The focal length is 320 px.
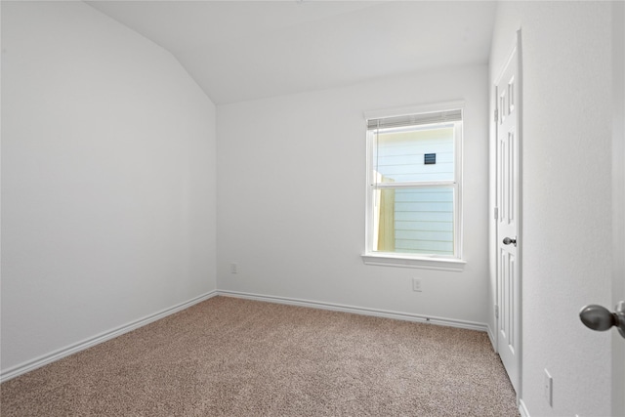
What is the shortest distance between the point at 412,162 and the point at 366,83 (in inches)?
36.3

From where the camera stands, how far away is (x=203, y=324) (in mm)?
3018

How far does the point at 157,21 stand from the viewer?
2.82 meters

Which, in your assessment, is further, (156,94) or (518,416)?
(156,94)

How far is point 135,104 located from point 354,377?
9.55 feet

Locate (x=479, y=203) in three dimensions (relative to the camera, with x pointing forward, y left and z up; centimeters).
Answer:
(287, -148, 4)

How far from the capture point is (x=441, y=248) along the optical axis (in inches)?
122

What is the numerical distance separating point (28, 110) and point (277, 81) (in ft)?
7.01

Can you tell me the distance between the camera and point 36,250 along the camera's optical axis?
7.29 ft

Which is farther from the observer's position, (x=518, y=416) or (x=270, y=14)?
(x=270, y=14)

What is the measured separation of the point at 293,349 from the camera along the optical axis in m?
2.51

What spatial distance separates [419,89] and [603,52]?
7.64 feet

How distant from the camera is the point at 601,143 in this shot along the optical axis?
2.89ft

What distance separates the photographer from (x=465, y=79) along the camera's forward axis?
9.53 feet

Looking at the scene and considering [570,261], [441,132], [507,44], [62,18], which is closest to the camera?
[570,261]

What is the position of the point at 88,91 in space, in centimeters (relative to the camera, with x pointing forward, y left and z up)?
(256, 177, 92)

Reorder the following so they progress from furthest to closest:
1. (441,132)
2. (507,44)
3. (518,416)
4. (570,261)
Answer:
(441,132) → (507,44) → (518,416) → (570,261)

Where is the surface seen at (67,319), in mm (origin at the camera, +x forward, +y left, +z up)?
(2420, 1826, -831)

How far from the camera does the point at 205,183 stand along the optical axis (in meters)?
3.83

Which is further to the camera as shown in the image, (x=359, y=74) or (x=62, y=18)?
(x=359, y=74)

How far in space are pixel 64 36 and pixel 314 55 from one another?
1.99m

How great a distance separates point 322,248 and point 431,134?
158 centimetres

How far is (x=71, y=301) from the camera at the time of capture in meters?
2.45
